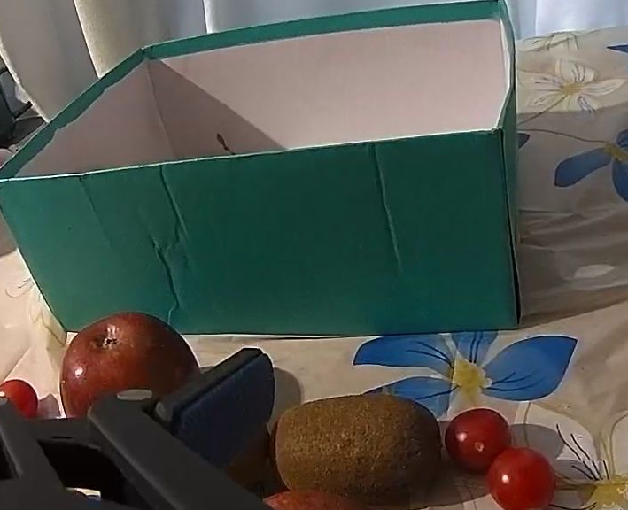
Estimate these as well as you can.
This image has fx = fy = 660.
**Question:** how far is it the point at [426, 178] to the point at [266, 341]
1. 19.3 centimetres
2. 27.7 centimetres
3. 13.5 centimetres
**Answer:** 3

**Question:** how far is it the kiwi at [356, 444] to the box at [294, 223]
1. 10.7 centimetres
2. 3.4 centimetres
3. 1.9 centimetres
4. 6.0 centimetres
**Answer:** 1

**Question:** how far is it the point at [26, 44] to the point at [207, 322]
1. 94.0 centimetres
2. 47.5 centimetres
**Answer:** 2

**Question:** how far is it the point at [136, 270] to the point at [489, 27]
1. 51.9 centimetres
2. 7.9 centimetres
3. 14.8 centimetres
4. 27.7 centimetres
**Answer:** 4

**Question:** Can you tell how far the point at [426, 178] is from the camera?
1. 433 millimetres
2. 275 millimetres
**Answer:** 2

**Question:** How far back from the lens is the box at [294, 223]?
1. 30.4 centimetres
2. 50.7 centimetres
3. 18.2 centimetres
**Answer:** 1

